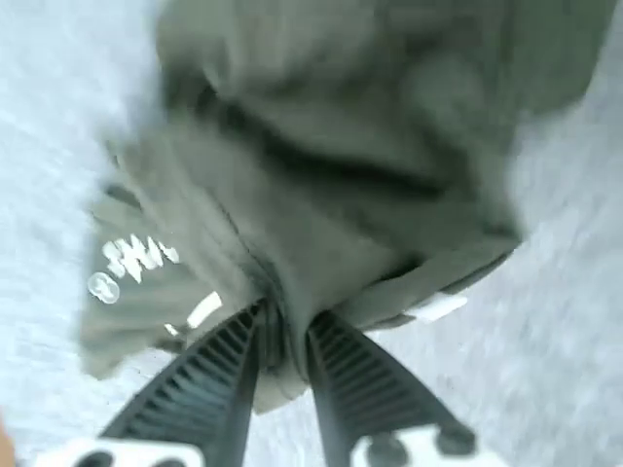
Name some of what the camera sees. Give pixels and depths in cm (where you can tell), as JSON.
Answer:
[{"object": "pale printed label", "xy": [137, 259], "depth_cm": 23.8}, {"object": "olive shirt", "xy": [369, 145]}]

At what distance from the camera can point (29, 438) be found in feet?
1.069

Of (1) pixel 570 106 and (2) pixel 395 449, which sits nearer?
(2) pixel 395 449

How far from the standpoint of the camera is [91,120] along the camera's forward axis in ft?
0.802

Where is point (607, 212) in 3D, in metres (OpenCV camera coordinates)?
(0.140, -0.010, 0.207)

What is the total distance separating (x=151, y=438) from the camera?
7.9cm

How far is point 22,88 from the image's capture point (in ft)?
0.807

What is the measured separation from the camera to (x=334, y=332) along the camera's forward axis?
0.115 m

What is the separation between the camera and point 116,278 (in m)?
0.246

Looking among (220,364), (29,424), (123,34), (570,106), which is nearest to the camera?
(220,364)

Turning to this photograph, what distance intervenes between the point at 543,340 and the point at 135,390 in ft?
0.797

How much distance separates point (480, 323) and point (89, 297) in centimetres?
22.7

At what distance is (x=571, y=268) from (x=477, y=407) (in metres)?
0.092

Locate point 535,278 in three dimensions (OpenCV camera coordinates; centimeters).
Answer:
(11.3, 2.2, 22.1)

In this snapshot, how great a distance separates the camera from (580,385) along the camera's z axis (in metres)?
0.230

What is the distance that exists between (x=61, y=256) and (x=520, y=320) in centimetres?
26.9

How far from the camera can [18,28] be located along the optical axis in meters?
0.235
